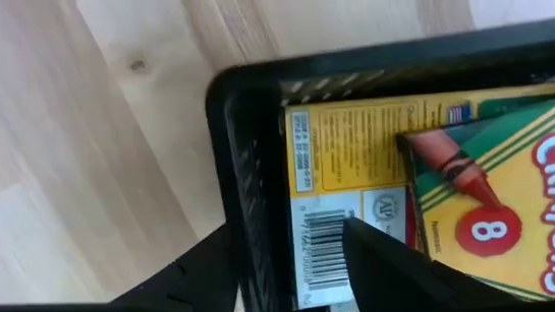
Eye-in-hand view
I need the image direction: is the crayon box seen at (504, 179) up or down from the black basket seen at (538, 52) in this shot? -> Down
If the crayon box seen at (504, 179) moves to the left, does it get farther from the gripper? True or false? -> False
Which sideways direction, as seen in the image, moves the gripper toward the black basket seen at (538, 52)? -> Right
